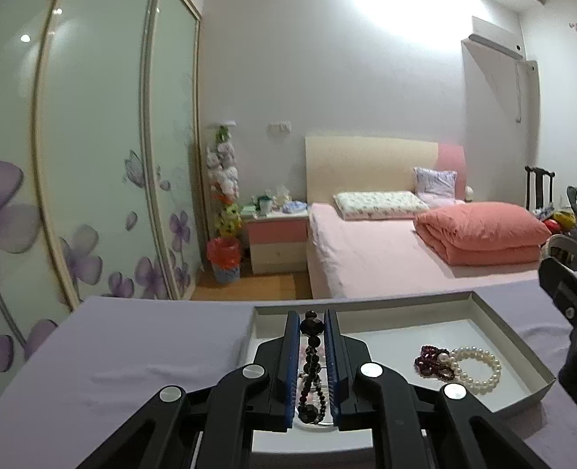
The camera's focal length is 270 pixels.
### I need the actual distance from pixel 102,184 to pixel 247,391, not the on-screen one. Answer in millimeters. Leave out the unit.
1170

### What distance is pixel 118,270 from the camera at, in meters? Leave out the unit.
1.021

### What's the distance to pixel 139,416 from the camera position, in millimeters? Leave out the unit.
53

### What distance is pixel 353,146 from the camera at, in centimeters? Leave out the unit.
202.3

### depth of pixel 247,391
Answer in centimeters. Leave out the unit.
6.8

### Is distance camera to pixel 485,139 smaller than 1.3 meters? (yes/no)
no

